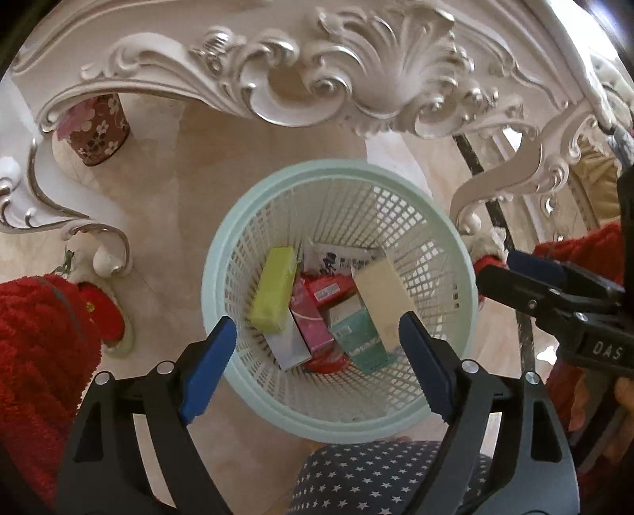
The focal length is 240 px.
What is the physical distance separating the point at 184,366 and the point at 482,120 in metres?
0.31

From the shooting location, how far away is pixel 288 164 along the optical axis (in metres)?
0.49

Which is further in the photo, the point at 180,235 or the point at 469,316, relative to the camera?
the point at 180,235

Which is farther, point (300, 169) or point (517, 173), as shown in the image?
point (517, 173)

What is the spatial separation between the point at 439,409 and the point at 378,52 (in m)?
0.18

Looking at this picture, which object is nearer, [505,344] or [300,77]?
[300,77]

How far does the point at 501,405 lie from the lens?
0.173ft

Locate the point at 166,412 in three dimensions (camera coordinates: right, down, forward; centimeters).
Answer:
(-4.3, 4.5, 4.9)

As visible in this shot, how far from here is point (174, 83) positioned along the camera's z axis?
0.11m

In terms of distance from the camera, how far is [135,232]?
376 mm

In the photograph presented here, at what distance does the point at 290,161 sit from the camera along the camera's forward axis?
0.49m

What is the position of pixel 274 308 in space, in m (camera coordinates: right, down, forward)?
(-0.042, 0.051, 0.235)

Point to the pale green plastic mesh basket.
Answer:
(222, 254)

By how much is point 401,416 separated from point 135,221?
1.720 ft

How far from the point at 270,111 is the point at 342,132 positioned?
462 millimetres

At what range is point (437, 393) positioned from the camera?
67mm

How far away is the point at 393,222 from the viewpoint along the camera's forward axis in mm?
271

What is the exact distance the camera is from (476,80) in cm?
13.0
